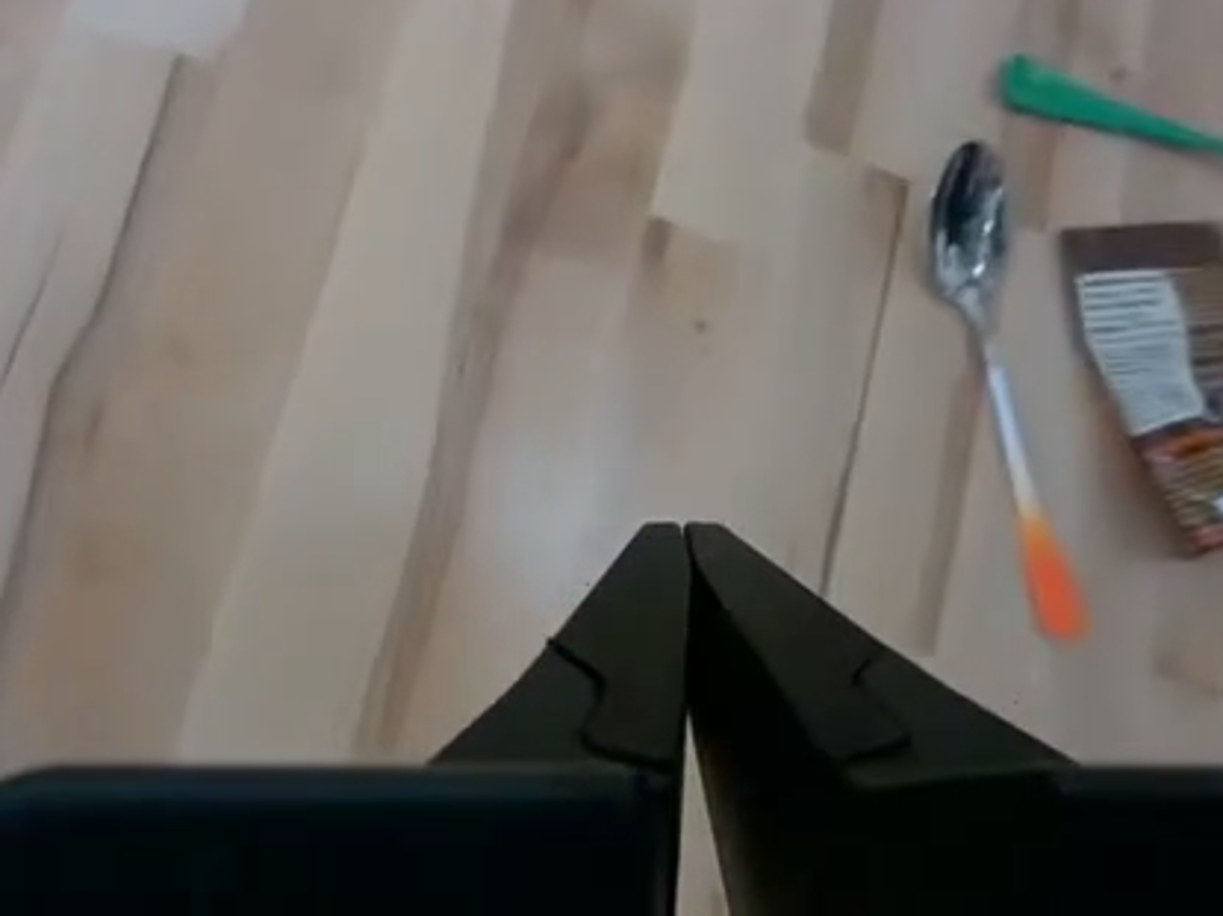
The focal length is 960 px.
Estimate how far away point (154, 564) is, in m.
0.253
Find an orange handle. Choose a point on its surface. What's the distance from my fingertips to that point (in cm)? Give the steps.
Where the fingertips would meet: pixel (686, 562), depth ≈ 11.0 cm
Orange handle: pixel (1056, 602), depth ≈ 32.6 cm
Ahead = object depth − fingertip depth = 32.6 − 11.0 = 21.6 cm
Right of the fingertips ≈ 14.7 cm
Down from the fingertips ≈ 5.2 cm
Straight-line distance = √(ahead² + right² + down²) = √(21.6² + 14.7² + 5.2²) = 26.6 cm
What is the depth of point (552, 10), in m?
0.302
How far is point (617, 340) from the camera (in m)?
0.295
